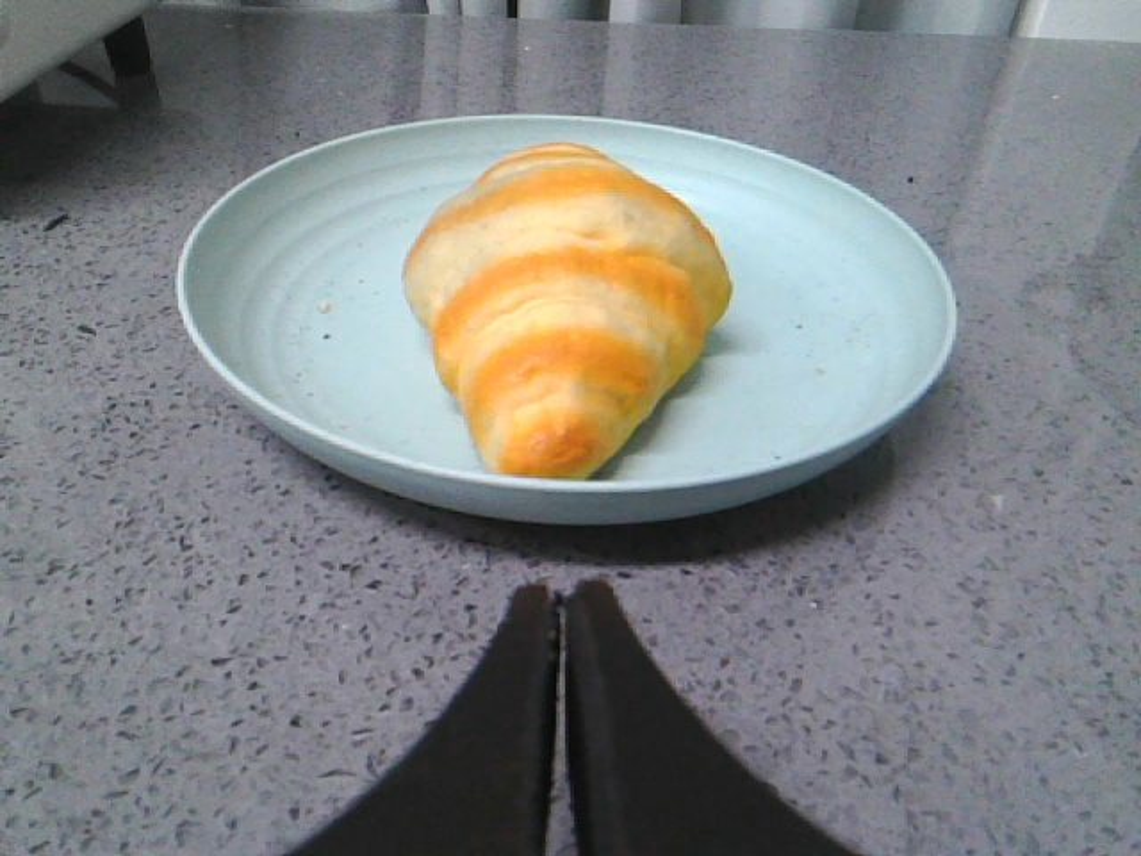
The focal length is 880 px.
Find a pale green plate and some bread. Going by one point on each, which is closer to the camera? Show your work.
Pale green plate: pixel (833, 337), depth ~ 25.2 cm
Bread: pixel (567, 286), depth ~ 19.7 cm
Compare the depths: 19.7 < 25.2
Answer: bread
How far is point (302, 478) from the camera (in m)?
0.199
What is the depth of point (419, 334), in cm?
24.4
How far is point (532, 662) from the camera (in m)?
0.090
